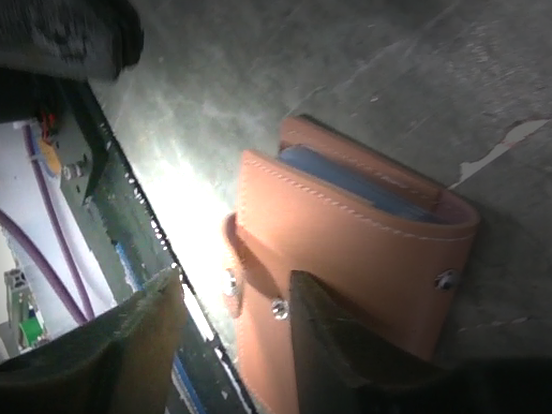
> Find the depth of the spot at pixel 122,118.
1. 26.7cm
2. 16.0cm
1.
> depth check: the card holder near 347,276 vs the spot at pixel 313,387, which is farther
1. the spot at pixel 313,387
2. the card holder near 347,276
2.
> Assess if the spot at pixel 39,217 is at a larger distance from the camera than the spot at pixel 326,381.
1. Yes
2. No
1.
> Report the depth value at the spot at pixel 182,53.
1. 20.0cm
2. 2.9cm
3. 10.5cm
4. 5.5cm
1.
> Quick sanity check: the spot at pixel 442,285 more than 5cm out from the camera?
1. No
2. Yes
2.
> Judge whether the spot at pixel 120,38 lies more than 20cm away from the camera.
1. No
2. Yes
1.
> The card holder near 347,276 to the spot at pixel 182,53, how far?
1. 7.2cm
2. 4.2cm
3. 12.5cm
3.
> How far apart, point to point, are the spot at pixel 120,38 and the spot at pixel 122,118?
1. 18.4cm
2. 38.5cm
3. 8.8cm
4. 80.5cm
1.
